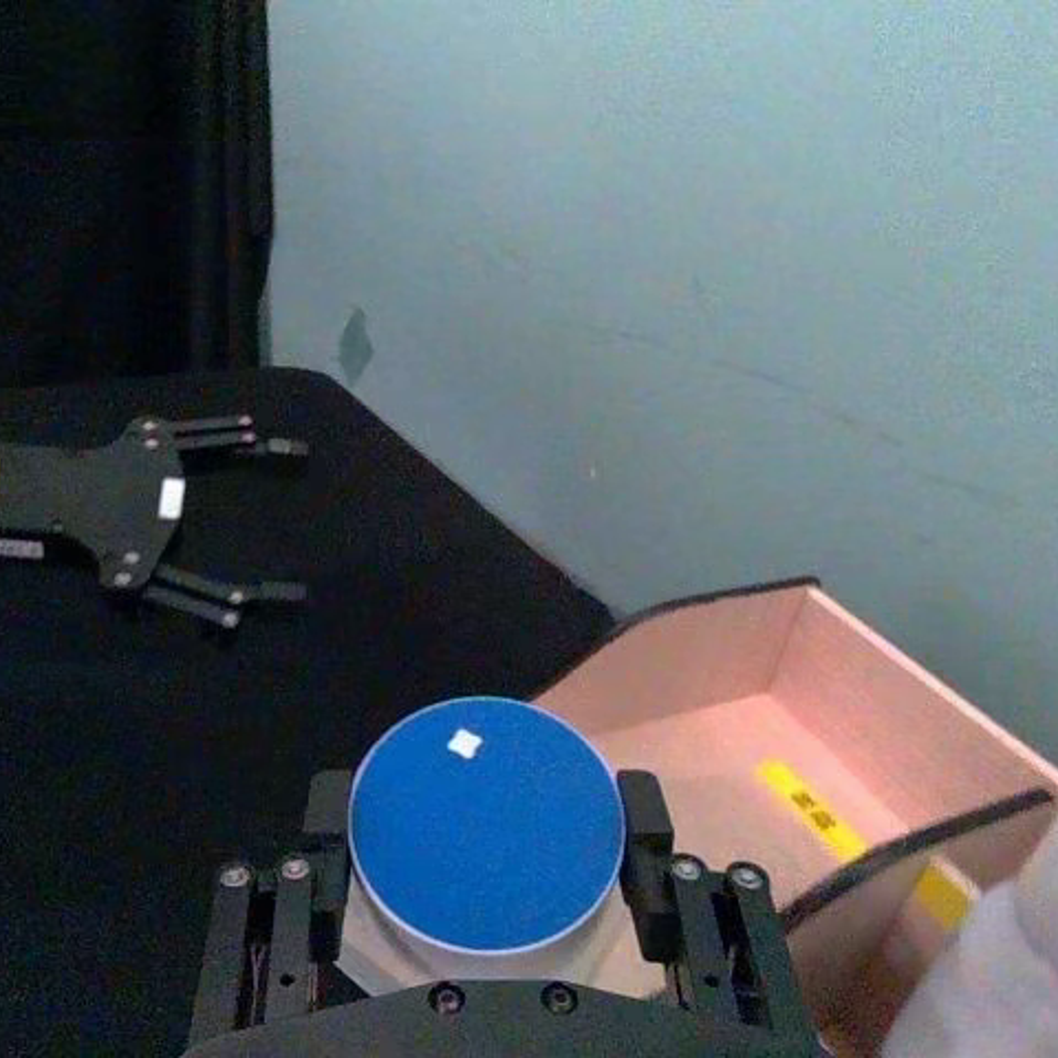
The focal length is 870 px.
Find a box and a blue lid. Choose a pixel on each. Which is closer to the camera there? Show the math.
Box: pixel (799, 743), depth ≈ 34.1 cm
Blue lid: pixel (486, 805), depth ≈ 15.1 cm
Depths: 15.1 < 34.1
Closer to the camera: blue lid
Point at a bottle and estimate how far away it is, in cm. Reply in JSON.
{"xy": [1045, 975], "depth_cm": 16.9}
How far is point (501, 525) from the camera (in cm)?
64.5
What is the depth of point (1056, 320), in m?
0.312
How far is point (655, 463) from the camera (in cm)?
50.7
